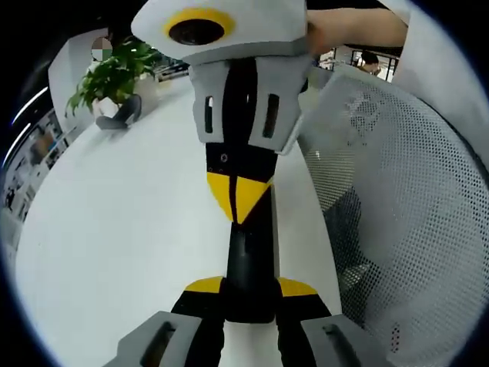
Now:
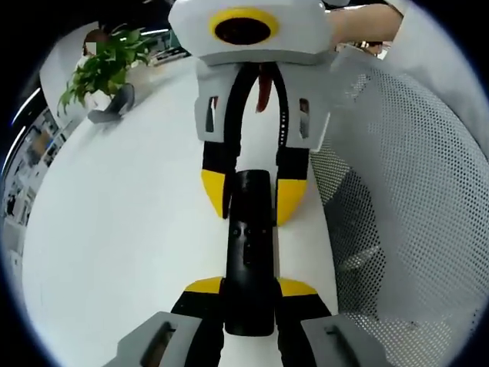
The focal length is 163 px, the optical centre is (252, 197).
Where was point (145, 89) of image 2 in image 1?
[152, 102]
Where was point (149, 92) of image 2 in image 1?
[156, 105]
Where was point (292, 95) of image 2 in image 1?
moved
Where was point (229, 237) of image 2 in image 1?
[231, 237]
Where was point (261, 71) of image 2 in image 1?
moved
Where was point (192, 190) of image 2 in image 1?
[197, 196]
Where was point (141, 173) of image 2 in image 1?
[146, 179]
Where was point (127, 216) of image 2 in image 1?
[130, 217]
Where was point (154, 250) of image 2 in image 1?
[155, 250]
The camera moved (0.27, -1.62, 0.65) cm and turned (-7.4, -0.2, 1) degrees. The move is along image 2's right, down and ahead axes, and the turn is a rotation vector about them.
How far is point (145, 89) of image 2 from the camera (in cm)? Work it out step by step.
Same point in image 1: (152, 102)
Lens distortion: too large to triangulate
Depth by eye ≈ 36.9 cm
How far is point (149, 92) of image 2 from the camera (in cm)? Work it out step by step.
Same point in image 1: (156, 105)
Lens distortion: too large to triangulate
Depth by eye ≈ 40.6 cm
